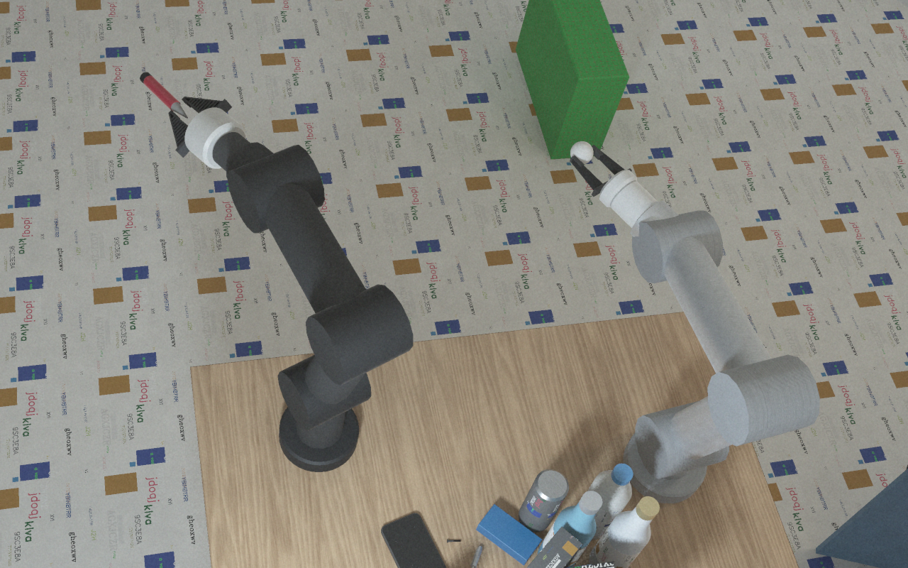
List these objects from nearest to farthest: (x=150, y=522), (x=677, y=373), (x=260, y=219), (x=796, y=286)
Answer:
(x=260, y=219) → (x=677, y=373) → (x=150, y=522) → (x=796, y=286)

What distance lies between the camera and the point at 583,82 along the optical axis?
3.21 meters

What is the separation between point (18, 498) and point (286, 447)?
1.16m

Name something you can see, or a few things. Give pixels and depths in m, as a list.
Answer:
- box [508,534]: 1.813 m
- marker [162,94]: 1.792 m

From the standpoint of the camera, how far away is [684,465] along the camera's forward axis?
71.44 inches

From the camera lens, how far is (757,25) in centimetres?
395.6

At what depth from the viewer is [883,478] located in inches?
120.40

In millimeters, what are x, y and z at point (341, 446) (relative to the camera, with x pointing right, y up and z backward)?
(-179, -258, -1840)

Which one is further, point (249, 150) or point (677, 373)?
point (677, 373)

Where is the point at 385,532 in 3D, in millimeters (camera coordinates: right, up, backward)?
(-107, -387, -1801)

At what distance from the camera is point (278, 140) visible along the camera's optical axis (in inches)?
132.66

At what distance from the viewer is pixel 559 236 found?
333.3 centimetres

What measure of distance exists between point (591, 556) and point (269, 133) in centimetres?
193.6

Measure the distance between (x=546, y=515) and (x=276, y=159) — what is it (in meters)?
0.68

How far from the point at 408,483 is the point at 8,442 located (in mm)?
1330

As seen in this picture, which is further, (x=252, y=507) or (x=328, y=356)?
(x=252, y=507)

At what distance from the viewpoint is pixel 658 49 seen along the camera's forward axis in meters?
3.82

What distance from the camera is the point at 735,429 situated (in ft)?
5.17
